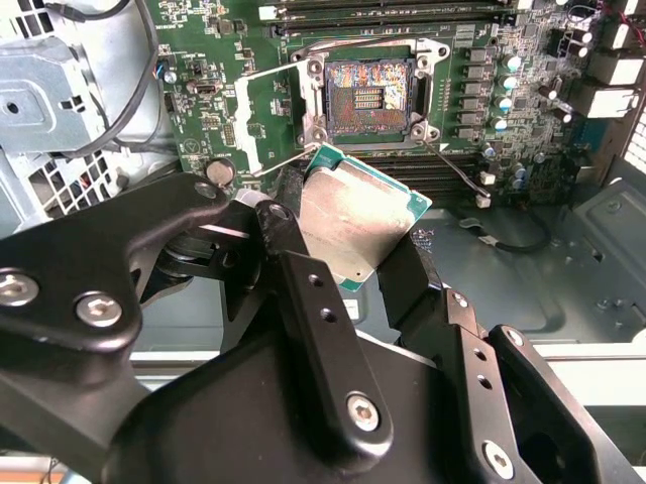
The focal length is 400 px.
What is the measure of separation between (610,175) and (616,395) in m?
0.142

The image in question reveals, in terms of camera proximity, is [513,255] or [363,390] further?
[513,255]

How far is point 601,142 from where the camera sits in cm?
27.4

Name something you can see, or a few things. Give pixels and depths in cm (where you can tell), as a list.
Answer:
- thin wire lever (465,177)
- cpu cover (243,116): 28.6 cm

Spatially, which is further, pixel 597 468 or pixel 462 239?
pixel 462 239

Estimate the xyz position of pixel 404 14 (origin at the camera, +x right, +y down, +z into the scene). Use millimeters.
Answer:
(51, -139, 244)

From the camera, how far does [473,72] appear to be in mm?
262

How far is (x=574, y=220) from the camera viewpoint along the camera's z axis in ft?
0.884

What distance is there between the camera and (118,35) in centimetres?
26.3

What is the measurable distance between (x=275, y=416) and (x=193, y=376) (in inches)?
0.58

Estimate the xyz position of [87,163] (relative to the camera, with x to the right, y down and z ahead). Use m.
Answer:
(-0.173, -0.056, 0.291)

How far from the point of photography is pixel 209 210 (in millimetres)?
102

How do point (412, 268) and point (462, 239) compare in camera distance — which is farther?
point (462, 239)

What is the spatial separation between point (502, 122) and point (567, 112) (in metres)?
0.045

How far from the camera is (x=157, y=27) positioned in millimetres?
253

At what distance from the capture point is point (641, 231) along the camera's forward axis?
0.738 ft

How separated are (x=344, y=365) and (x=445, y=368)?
34 mm

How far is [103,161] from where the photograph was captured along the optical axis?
31.1 cm
